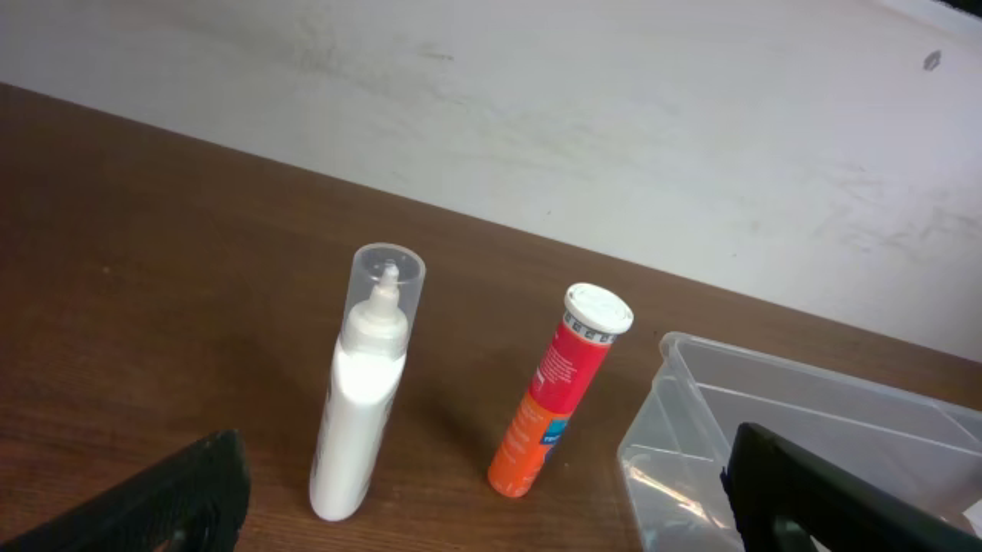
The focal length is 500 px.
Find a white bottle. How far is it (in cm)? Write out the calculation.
Location: (390, 269)
Endpoints: (330, 376), (395, 390)
Size in the image = √((395 − 330)² + (390 − 376)²) = 66 px
Real size ≈ 2.7 cm
Depth = focal length × real size / size in the image = 500 × 2.7 / 66 = 20.5 cm
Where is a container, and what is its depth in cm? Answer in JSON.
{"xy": [898, 437], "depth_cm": 36.0}
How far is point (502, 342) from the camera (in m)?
0.425
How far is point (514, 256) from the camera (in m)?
0.571
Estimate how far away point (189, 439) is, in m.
0.261
